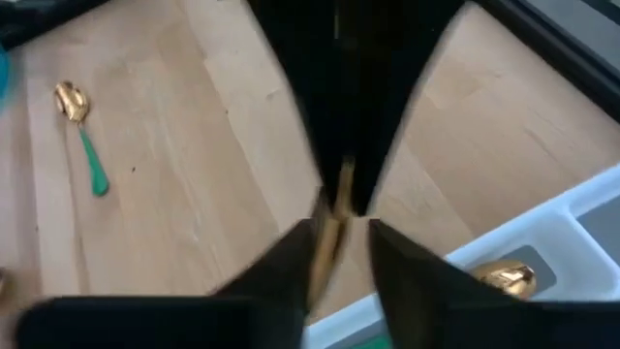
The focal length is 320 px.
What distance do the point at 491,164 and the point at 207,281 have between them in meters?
0.268

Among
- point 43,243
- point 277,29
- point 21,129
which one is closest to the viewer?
point 277,29

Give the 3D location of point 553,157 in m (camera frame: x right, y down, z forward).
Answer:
(0.203, -0.015, 0.262)

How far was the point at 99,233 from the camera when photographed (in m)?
0.317

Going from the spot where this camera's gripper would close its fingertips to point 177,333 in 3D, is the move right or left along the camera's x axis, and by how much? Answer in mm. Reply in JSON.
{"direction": "left", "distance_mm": 26}

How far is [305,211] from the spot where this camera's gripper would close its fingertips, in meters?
0.177

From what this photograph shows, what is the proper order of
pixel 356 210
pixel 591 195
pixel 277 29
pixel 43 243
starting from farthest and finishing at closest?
pixel 43 243 → pixel 591 195 → pixel 356 210 → pixel 277 29

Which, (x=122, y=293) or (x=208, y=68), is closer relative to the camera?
(x=122, y=293)

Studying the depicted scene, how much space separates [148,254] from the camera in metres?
0.298

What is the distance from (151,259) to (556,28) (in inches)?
17.12

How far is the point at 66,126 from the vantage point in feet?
1.264

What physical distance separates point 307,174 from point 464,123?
0.153 metres

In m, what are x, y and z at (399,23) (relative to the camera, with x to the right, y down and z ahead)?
(0.020, -0.035, 0.072)

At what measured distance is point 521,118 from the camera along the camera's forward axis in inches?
11.02

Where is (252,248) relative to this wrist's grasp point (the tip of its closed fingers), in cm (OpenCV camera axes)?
(-6.4, 4.6, 17.2)

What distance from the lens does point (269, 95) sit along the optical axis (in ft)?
1.128

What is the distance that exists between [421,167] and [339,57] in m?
0.226

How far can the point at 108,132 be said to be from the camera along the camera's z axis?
0.368m

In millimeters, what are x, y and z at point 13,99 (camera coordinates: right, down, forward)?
(-406, -104, 424)

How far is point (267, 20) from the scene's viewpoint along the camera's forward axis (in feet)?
0.225

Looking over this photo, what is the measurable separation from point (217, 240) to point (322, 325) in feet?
0.434

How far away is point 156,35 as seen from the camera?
1.375 ft

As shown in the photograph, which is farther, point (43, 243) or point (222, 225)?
point (43, 243)

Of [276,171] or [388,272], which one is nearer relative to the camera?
[388,272]

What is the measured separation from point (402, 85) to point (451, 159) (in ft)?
0.726

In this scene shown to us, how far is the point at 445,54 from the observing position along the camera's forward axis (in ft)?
1.055

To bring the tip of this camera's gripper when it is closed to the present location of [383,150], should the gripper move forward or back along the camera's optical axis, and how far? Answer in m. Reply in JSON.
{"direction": "back", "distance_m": 0.019}
